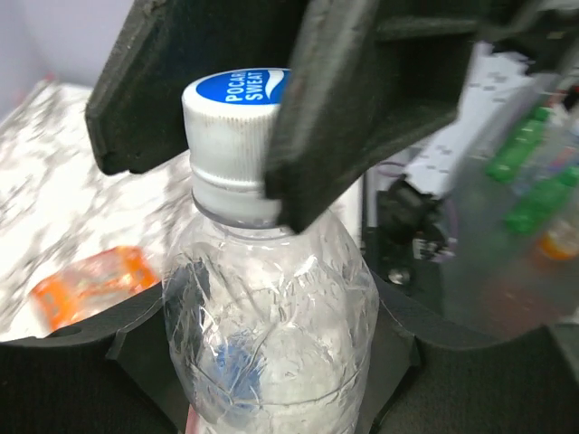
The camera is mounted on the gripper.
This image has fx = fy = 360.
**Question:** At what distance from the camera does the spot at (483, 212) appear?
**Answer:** About 0.719 m.

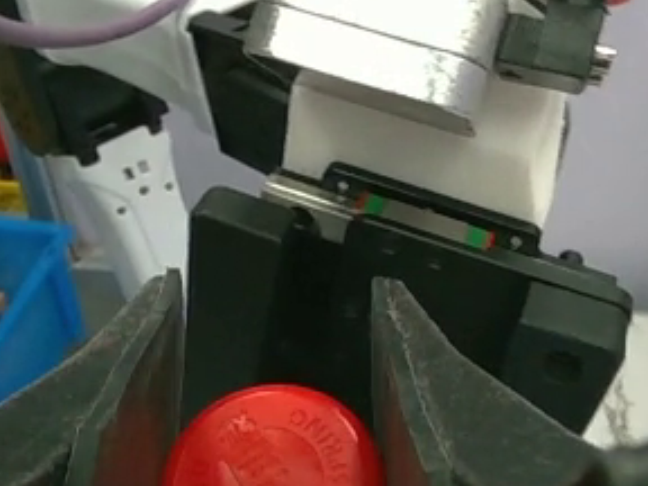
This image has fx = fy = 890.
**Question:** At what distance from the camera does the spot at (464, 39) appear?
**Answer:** About 0.144 m.

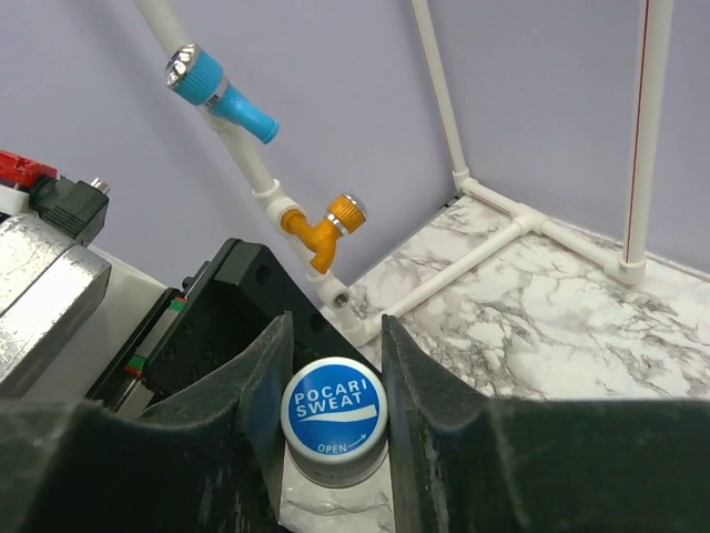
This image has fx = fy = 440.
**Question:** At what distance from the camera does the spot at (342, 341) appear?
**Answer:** About 0.184 m.

